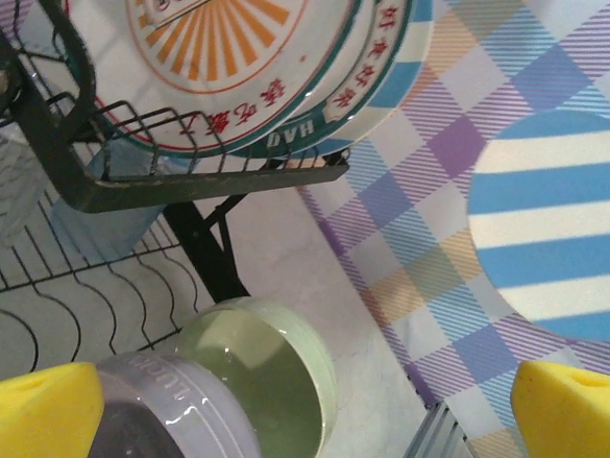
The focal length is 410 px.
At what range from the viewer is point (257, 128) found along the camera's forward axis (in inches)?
7.78

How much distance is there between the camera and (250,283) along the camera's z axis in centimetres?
57.4

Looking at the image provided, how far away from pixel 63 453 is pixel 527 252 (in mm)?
353

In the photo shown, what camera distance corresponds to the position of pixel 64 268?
0.359 meters

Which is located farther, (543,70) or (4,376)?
(543,70)

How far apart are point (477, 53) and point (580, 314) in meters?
0.568

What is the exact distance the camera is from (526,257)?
0.341 m

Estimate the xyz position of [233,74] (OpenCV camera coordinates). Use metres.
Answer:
(-0.039, -0.083, 0.219)

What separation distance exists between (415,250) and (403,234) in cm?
4.2

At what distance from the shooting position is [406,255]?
83.0 centimetres

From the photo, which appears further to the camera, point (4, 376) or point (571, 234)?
point (571, 234)

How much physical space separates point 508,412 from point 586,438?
0.812 m

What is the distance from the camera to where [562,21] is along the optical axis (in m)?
0.670

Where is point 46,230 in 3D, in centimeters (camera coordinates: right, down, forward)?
(-23.5, 0.1, 36.8)

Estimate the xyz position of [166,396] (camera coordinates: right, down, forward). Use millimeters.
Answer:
(-74, 89, 216)

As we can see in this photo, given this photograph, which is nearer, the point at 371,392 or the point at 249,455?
the point at 249,455

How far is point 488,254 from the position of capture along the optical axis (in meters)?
0.338

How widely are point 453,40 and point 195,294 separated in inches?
25.88

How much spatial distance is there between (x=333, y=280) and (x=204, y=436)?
551 millimetres

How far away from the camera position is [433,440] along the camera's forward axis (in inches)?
27.29

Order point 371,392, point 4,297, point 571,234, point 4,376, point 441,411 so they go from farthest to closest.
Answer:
point 441,411, point 371,392, point 571,234, point 4,297, point 4,376

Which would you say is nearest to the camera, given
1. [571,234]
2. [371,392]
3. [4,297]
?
[4,297]

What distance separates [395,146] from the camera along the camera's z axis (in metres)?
0.828
